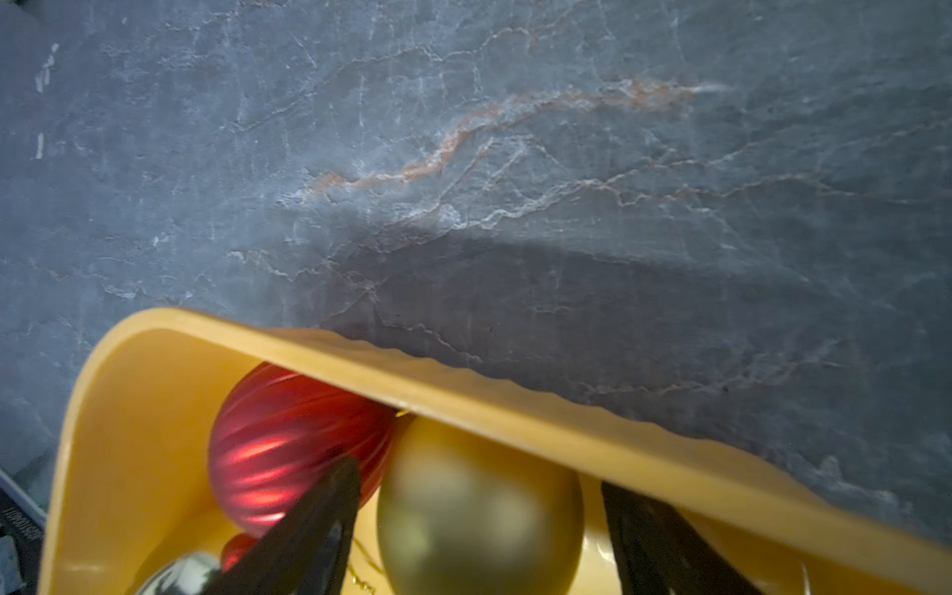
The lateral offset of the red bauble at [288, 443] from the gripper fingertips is 5.3 cm to the left.
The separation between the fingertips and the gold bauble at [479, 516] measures 1.4 cm.
